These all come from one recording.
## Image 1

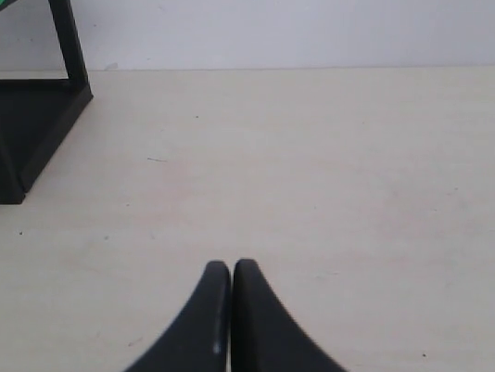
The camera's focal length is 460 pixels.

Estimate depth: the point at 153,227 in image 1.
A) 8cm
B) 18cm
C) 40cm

C)

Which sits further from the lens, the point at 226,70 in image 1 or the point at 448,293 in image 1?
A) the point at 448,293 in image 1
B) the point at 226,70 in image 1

B)

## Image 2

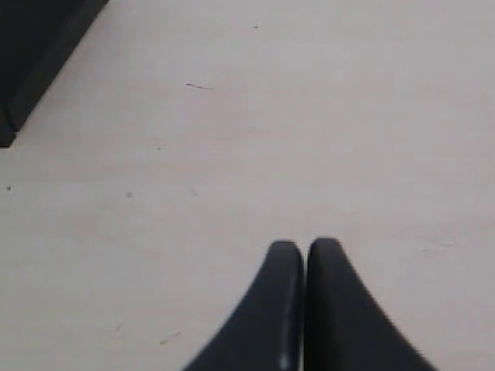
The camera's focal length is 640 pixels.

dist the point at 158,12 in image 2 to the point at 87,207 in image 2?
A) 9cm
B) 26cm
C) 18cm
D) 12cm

B)

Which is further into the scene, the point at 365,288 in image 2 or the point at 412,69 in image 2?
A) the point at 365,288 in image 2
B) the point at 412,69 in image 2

B)

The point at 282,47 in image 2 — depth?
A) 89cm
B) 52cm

B)

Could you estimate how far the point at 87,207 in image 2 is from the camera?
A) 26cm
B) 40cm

B)

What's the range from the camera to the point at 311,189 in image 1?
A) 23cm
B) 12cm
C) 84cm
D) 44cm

D)

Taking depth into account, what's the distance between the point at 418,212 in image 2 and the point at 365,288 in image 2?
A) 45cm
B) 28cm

B)

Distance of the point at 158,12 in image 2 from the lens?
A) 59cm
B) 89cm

A)

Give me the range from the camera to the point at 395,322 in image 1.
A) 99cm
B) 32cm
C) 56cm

B)

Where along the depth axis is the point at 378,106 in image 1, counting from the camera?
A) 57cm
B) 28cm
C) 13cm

A)

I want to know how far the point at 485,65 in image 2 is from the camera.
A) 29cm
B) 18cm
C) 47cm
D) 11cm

C)

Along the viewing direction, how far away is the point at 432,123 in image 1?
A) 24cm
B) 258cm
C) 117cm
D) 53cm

D)

